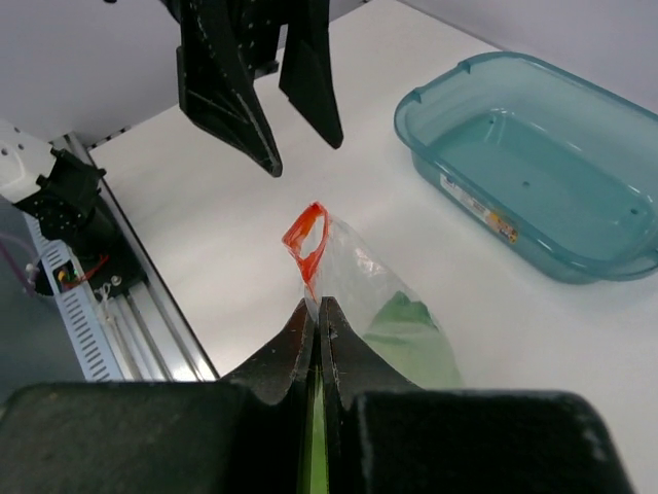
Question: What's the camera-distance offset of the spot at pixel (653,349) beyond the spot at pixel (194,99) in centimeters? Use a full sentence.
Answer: The extra depth of the spot at pixel (653,349) over the spot at pixel (194,99) is 15.1 cm.

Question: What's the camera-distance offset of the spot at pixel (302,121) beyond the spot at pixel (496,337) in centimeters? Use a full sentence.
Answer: The extra depth of the spot at pixel (302,121) over the spot at pixel (496,337) is 23.9 cm.

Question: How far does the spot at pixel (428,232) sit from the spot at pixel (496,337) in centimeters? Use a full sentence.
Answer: The spot at pixel (496,337) and the spot at pixel (428,232) are 15.9 cm apart.

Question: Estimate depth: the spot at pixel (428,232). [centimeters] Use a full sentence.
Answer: The camera is separated from the spot at pixel (428,232) by 53.4 cm.

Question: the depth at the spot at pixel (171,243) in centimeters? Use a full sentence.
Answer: From the look of it, the spot at pixel (171,243) is 57.9 cm from the camera.

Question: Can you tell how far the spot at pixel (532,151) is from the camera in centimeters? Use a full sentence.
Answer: The camera depth at the spot at pixel (532,151) is 58.7 cm.

